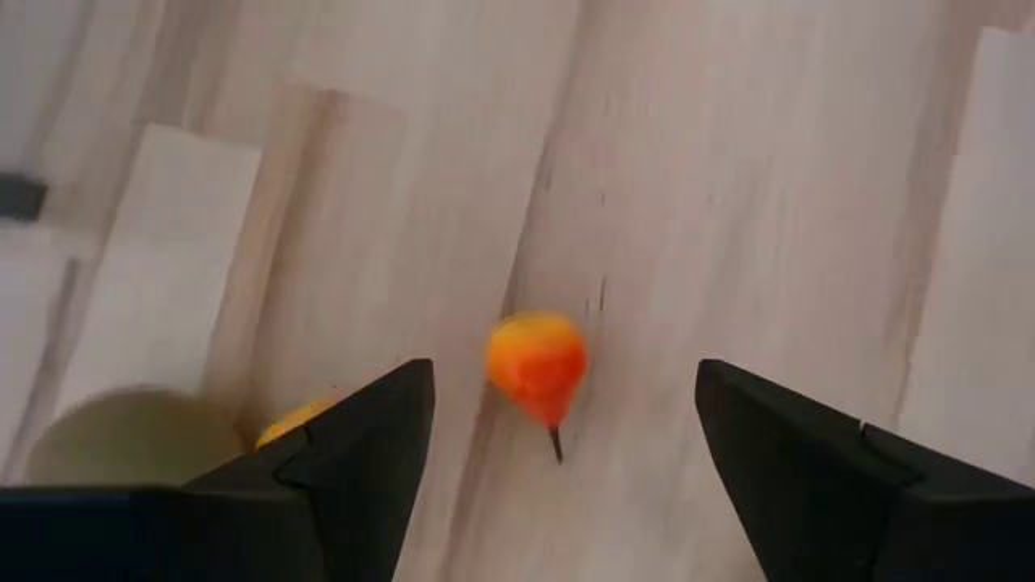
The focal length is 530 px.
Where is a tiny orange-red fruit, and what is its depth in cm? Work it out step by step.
Pixel: (536, 362)
Edge pixels: (487, 368), (574, 391)
Size in pixels = sqrt((574 - 487)**2 + (391 - 368)**2) = 90 px
Real size ~ 2.6 cm
Distance from the camera = focal length * real size / size in pixels = 530 * 2.6 / 90 = 15.3 cm
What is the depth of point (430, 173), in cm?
17.4
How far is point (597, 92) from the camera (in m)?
0.18
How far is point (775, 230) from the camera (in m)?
0.17
